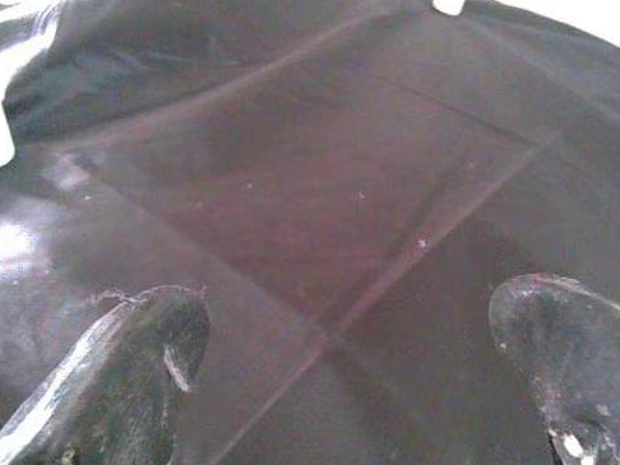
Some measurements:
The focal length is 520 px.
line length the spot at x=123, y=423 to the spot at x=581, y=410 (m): 0.063
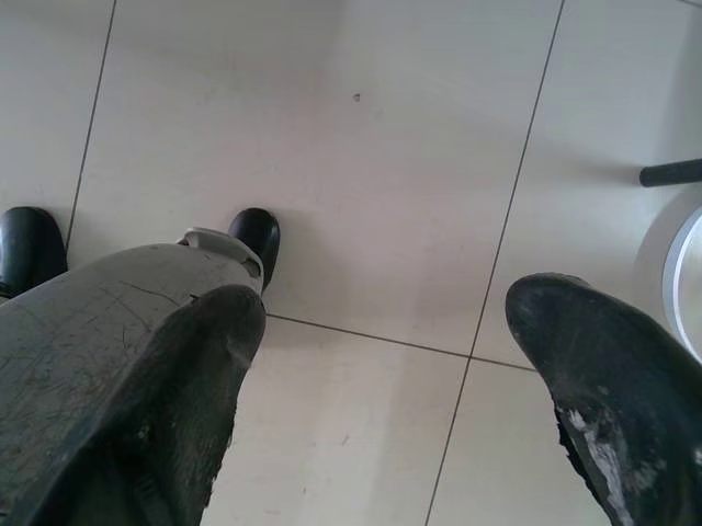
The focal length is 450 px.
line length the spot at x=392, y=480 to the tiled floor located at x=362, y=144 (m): 0.500
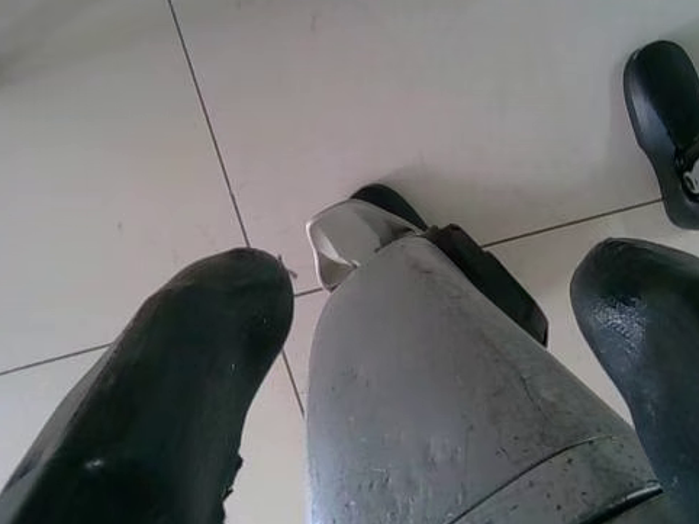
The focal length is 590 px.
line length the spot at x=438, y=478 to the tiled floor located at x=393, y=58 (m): 0.537
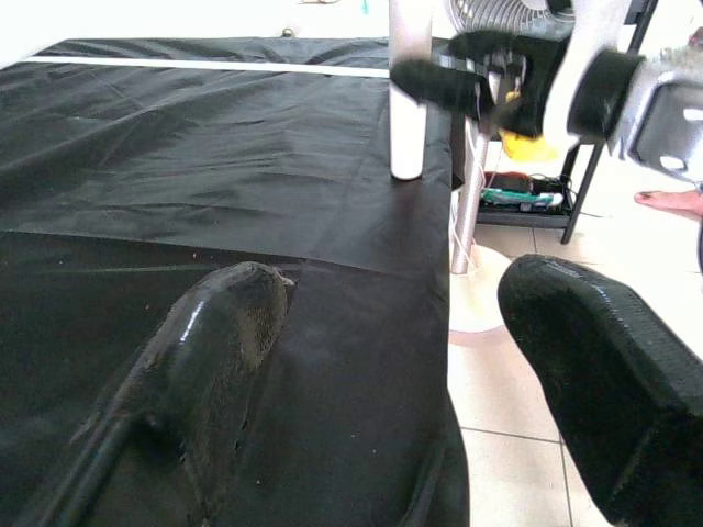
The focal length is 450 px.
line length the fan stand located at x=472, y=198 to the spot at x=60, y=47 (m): 0.886
